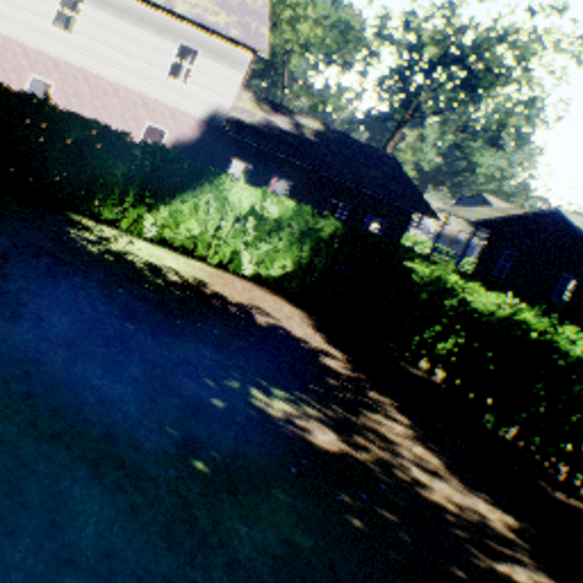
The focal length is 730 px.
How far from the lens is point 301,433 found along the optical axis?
933cm

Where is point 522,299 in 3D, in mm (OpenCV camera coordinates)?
(5828, 126, 20685)

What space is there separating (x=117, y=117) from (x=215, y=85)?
4300 mm

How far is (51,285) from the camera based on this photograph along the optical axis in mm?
10404

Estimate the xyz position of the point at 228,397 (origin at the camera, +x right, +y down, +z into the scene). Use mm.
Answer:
(-857, 1323, 9354)

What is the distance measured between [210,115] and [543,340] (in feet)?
66.6

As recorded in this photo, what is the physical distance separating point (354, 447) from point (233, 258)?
8.98 m

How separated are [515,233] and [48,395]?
43.1 meters

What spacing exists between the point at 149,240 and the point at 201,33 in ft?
47.0

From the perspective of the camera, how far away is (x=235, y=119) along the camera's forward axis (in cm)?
3076

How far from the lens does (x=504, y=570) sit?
824 cm

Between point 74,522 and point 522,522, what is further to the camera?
point 522,522

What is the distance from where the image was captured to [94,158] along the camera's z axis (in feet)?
53.1

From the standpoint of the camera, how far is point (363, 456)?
9.60 m

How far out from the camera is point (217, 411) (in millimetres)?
8698

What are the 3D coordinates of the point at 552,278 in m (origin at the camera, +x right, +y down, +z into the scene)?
(13.77, -0.87, 43.43)

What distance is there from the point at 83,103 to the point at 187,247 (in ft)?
44.0

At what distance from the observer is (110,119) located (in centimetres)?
2854

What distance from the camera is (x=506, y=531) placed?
9428 mm
